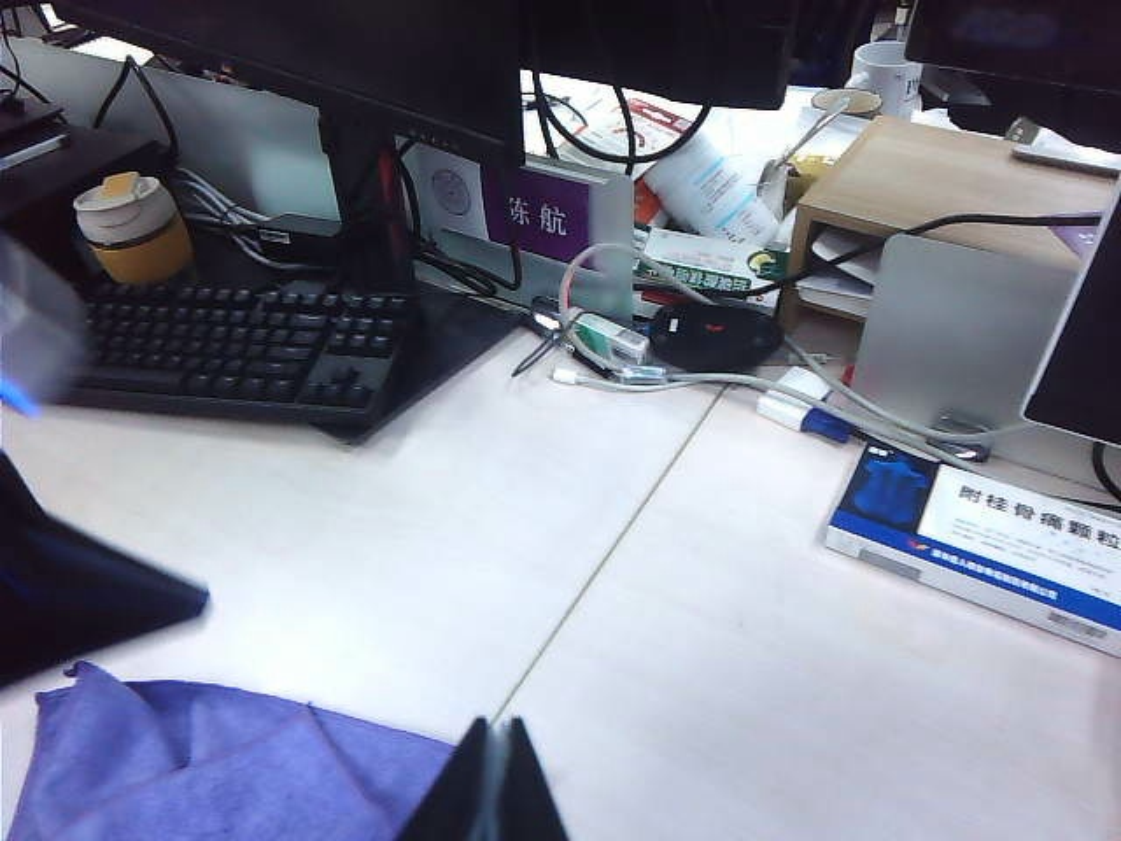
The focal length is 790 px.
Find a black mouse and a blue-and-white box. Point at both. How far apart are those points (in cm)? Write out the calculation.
Black mouse: pixel (694, 337), depth ≈ 67.4 cm
Blue-and-white box: pixel (1029, 556), depth ≈ 51.4 cm
Difference in the image plane ≈ 24.6 cm
Depth difference = 67.4 - 51.4 = 16.0 cm
Distance = sqrt(difference in the image plane^2 + depth difference^2) = sqrt(24.6^2 + 16.0^2) = 29.3 cm
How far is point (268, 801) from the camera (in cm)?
42.6
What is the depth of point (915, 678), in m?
0.479
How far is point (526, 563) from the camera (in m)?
0.555
